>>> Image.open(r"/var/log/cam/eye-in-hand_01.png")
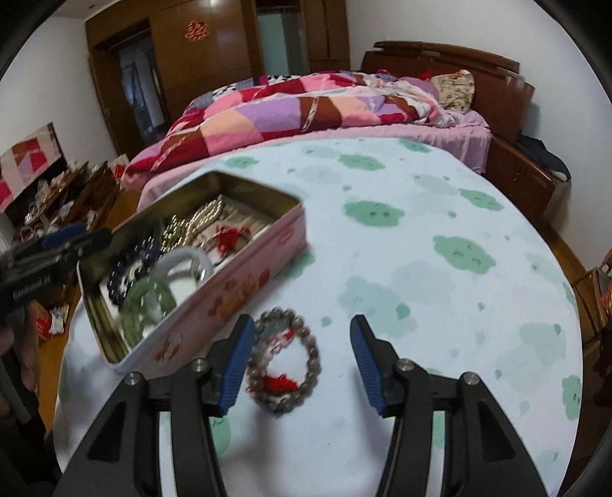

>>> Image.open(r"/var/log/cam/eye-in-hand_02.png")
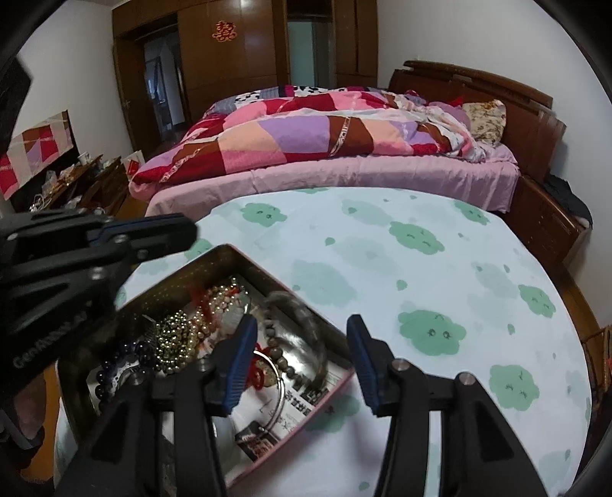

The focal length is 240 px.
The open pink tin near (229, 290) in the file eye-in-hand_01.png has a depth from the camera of 6.2 inches.
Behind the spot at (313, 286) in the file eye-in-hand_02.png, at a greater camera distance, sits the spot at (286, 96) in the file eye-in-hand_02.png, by 51.3 inches.
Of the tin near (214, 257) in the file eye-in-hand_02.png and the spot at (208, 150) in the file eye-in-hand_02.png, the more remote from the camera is the spot at (208, 150) in the file eye-in-hand_02.png.
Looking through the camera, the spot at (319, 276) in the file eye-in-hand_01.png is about 7.6 inches away.
